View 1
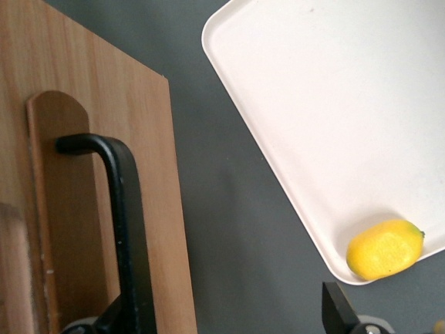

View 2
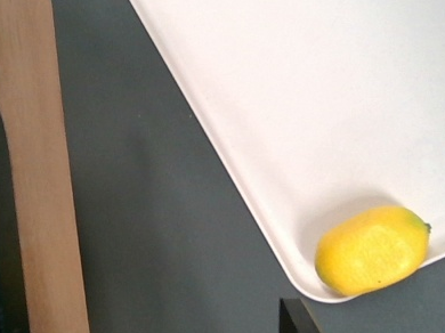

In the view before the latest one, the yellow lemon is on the right.
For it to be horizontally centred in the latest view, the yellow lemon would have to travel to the left.
